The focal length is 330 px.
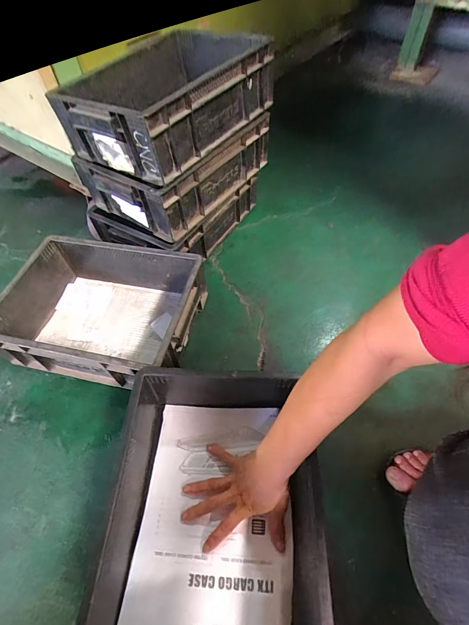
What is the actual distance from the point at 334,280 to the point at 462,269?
0.514 m

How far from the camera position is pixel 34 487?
50.4 centimetres

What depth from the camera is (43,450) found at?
0.539 m

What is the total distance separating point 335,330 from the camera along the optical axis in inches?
24.86

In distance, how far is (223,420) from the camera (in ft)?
1.753

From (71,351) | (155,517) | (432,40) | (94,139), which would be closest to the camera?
(155,517)

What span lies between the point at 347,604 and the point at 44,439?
0.506 metres

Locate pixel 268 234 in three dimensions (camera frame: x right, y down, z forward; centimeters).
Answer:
(8.3, -19.4, 80.5)

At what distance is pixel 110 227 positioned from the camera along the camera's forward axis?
2.245 feet

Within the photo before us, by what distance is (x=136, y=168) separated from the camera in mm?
539

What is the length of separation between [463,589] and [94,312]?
678 millimetres

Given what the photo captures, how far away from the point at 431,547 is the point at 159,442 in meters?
0.425

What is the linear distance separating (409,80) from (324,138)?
0.963 meters

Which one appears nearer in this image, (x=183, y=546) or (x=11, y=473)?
(x=183, y=546)

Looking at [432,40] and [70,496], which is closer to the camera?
[70,496]

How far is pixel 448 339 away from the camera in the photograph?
0.233m

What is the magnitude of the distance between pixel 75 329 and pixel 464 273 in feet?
2.129

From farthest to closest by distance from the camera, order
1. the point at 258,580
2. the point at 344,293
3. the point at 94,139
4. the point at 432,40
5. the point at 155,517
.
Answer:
the point at 432,40
the point at 344,293
the point at 94,139
the point at 155,517
the point at 258,580

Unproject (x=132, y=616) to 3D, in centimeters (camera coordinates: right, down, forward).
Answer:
(-12.0, 36.0, 38.5)

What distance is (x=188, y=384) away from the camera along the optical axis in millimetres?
487

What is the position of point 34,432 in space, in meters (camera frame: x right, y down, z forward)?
(-0.341, 0.205, 0.557)

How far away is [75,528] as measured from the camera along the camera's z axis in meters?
0.468

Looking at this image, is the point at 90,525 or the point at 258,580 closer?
the point at 258,580
